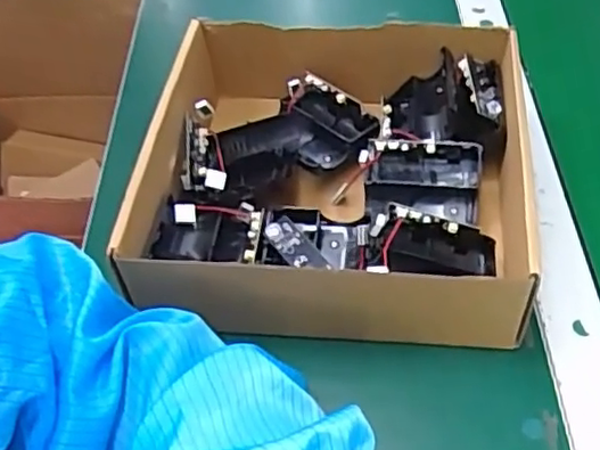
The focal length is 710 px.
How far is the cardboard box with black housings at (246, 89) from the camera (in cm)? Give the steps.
Endpoints: (109, 238), (540, 238)
Actual size ≈ 29.2 cm
Size in pixels = 540 − 109 = 431 px
Depth = focal length × actual size ÷ size in pixels = 710 × 29.2 ÷ 431 = 48.1 cm
